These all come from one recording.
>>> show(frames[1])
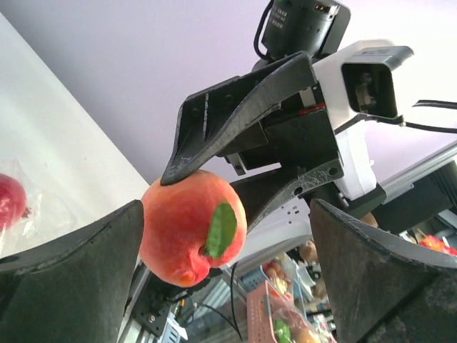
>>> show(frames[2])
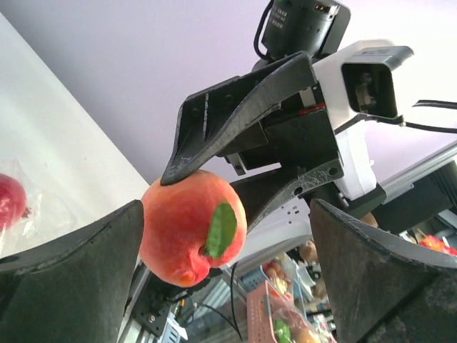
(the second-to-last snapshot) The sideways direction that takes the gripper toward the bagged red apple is left.
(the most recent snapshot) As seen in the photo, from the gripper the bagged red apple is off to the left.
